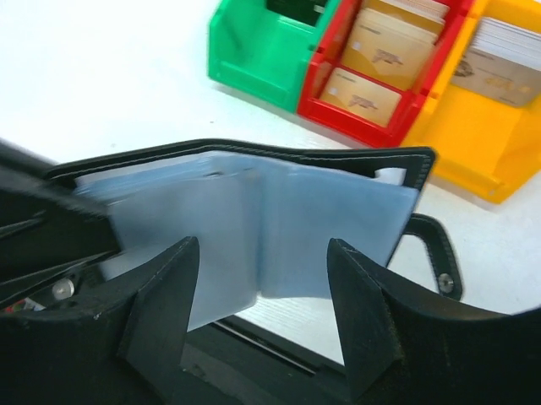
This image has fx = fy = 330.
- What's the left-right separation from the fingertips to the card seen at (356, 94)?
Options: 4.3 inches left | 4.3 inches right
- 4.3 inches right
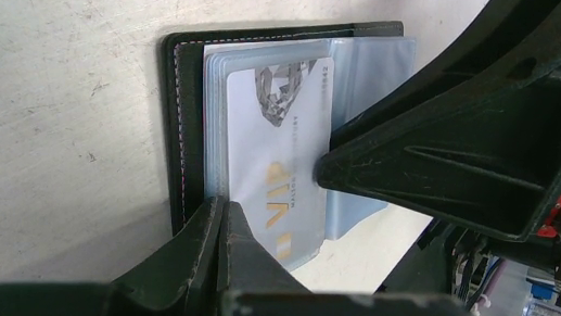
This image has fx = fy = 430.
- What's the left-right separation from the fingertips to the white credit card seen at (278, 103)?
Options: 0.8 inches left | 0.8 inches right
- 0.8 inches right
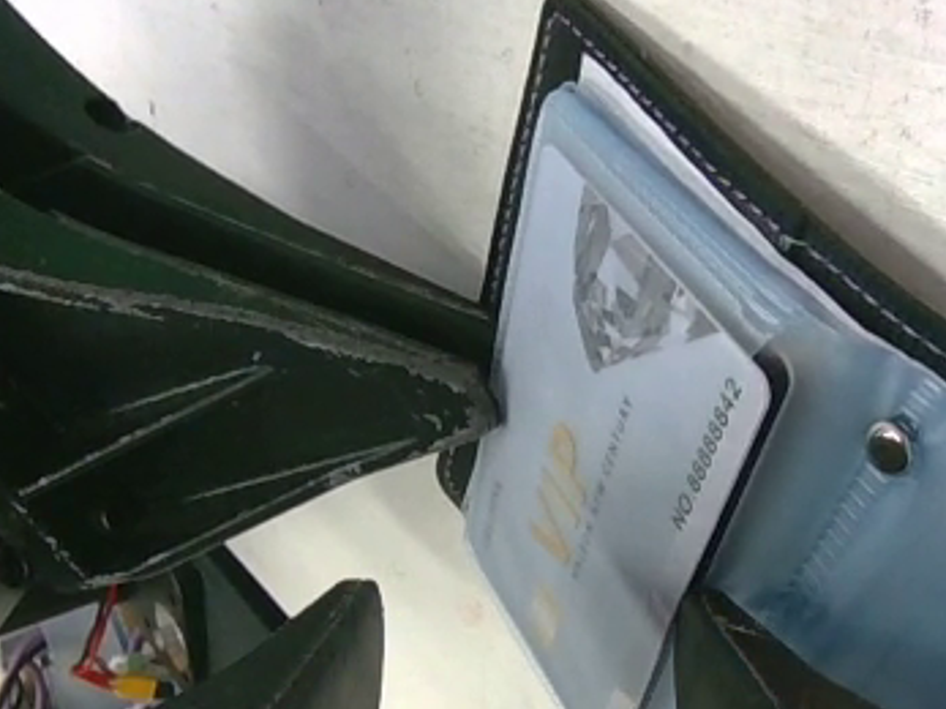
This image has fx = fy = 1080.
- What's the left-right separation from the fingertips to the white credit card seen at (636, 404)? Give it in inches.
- 0.6 inches right
